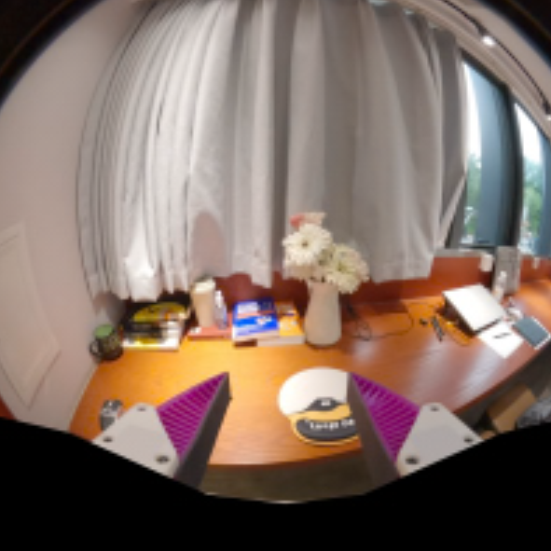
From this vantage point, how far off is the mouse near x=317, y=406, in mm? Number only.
518
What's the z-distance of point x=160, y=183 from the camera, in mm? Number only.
569
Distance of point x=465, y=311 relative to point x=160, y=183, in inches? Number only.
45.3
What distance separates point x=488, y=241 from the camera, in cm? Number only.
101.4
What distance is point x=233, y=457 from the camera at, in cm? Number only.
39.8
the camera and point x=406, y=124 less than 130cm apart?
yes
